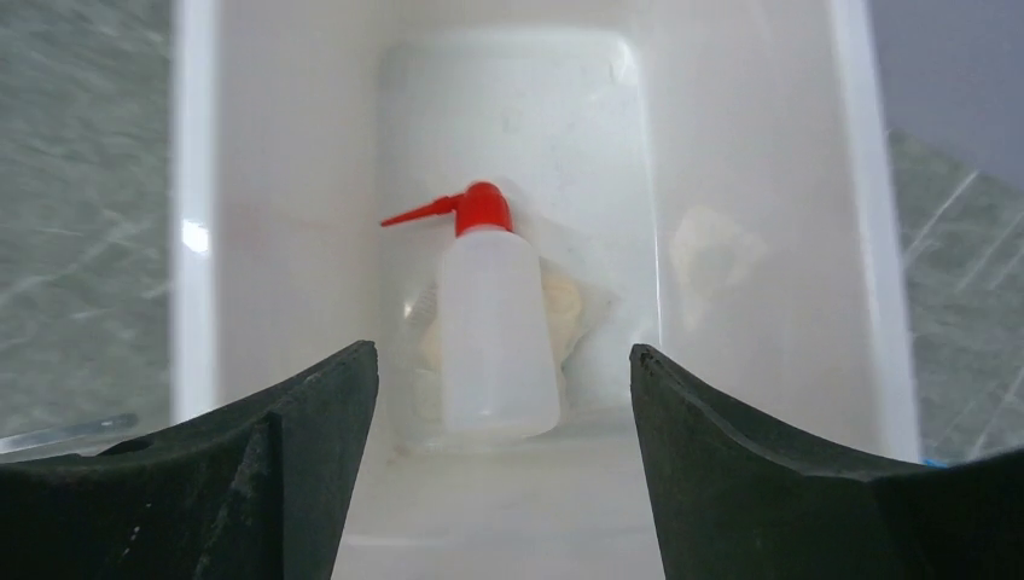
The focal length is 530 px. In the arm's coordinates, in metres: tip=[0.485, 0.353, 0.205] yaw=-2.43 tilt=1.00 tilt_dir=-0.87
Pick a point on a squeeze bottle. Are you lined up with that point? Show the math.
Squeeze bottle: at (499, 380)
Going straight down, the gripper lands at: (505, 355)
Gap right in the picture ~ -0.003 m
Gap up in the picture ~ -0.012 m
Picture right, in the arm's axes = (cos(yaw), sin(yaw)) = (cos(-2.43), sin(-2.43)) = (-0.757, -0.653)
Picture up, in the arm's axes = (-sin(yaw), cos(yaw)) = (0.653, -0.757)
Move = gap right * picture right + gap up * picture up = -0.003 * (-0.757, -0.653) + (-0.012) * (0.653, -0.757) = (-0.006, 0.011) m
New position = tip + move = (0.485, 0.353) + (-0.006, 0.011) = (0.479, 0.364) m
Distance to move = sqrt((-0.006)**2 + 0.011**2) = 0.013 m
Lined up (within 0.02 m)? 0.013 < 0.02, so yes
